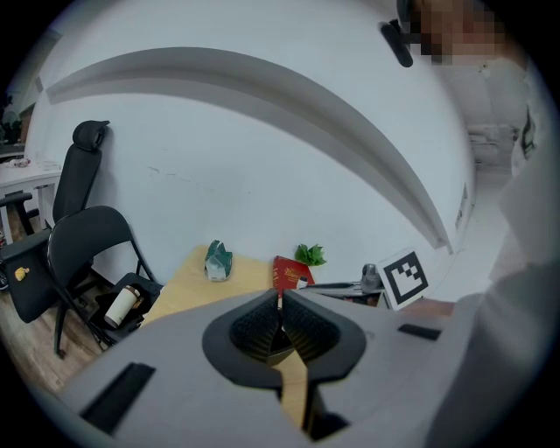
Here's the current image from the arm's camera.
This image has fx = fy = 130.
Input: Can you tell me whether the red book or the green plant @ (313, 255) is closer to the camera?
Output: the red book
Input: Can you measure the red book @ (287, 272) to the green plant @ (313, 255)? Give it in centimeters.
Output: 18.9cm
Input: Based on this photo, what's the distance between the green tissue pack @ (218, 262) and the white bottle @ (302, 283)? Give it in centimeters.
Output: 29.4cm
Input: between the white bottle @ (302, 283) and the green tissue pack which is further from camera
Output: the green tissue pack
